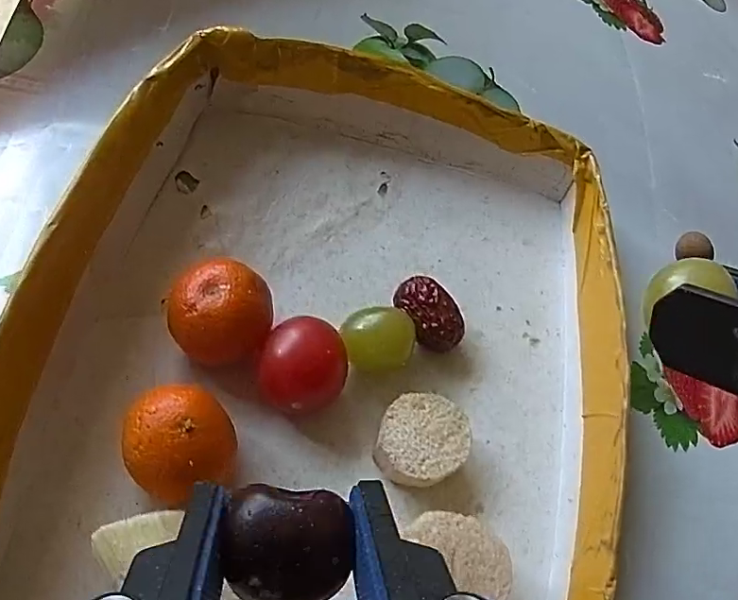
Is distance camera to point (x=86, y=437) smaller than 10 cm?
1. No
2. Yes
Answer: 1.
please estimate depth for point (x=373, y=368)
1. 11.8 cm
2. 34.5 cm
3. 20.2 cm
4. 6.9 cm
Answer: 3.
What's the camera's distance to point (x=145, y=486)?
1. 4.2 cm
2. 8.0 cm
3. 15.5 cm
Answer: 3.
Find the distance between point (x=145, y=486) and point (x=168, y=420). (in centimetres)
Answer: 2.2 cm
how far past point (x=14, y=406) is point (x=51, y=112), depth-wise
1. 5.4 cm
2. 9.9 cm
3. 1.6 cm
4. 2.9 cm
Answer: 2.
